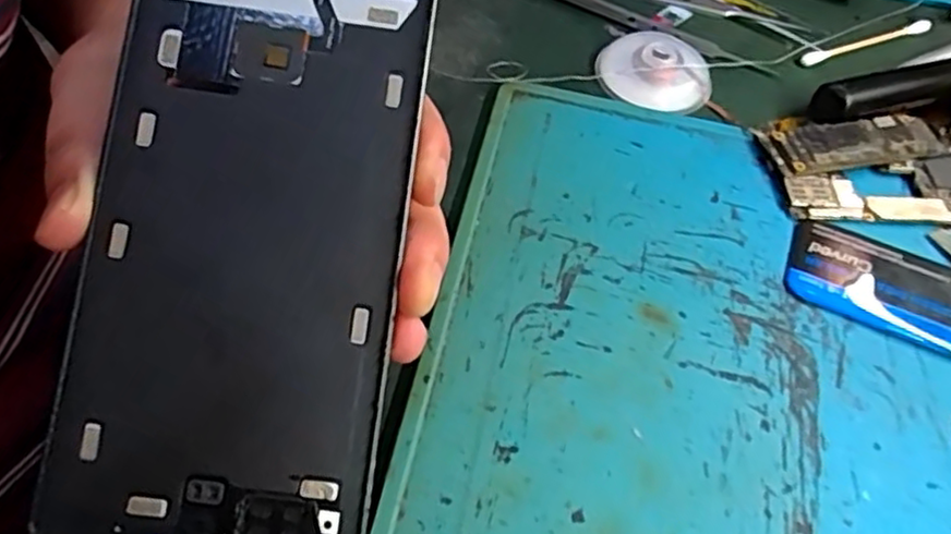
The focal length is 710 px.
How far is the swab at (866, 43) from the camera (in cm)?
30.8
